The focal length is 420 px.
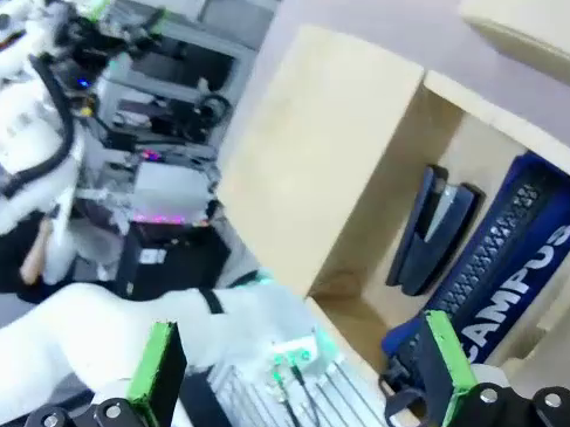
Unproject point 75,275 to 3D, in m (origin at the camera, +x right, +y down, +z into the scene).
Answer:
(-1.298, 0.383, 2.424)

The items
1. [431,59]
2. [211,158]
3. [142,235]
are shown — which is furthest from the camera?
[211,158]

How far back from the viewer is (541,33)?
236mm

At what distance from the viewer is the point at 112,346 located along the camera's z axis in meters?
0.441

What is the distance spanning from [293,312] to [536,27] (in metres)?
0.534

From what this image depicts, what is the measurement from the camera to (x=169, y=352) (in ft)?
0.421

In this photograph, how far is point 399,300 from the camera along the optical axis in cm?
41.2

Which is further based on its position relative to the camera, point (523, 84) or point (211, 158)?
point (211, 158)

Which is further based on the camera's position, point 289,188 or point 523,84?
point 289,188

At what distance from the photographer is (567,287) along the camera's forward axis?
0.752ft

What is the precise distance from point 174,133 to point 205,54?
0.468m

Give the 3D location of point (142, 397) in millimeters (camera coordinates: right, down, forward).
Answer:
(-39, 51, 107)

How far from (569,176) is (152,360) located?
0.899ft

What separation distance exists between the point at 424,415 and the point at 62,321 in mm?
422

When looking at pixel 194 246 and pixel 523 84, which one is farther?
pixel 194 246

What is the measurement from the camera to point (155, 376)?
0.115m

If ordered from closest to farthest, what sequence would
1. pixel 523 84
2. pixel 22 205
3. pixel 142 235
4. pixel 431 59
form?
pixel 523 84, pixel 431 59, pixel 22 205, pixel 142 235

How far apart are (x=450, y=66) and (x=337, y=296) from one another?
0.256 meters

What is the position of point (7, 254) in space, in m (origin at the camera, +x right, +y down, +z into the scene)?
(-1.582, 0.230, 2.086)

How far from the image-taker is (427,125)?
0.352 m

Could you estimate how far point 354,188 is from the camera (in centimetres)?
36.5

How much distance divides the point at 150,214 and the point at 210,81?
2.504 ft

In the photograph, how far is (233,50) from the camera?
6.345 ft
